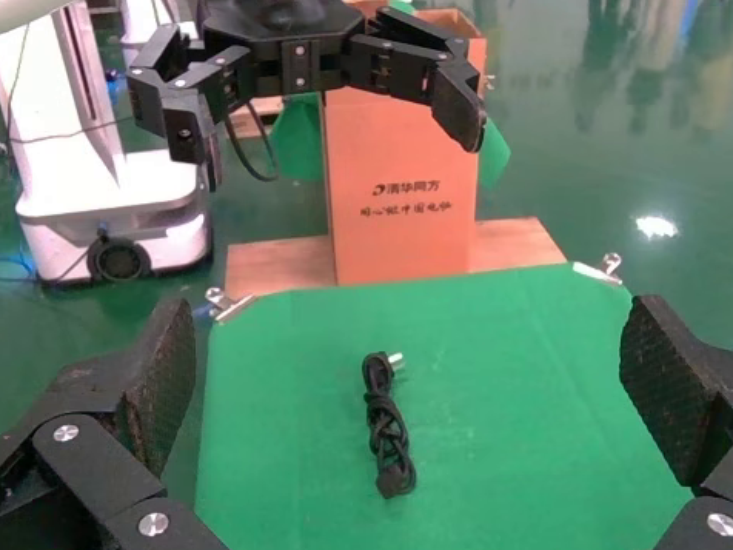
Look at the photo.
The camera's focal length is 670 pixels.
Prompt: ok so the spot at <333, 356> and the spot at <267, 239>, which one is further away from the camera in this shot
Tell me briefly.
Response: The spot at <267, 239>.

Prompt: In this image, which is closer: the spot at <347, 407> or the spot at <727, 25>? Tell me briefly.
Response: The spot at <347, 407> is nearer the lens.

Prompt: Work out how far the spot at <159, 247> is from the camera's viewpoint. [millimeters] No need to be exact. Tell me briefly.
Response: About 1141 mm from the camera.

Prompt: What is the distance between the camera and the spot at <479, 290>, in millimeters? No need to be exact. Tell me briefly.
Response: Its depth is about 966 mm.

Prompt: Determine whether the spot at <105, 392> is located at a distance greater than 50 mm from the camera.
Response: yes

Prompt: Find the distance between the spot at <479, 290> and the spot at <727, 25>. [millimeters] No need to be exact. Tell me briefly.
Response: Around 1997 mm, point to point.

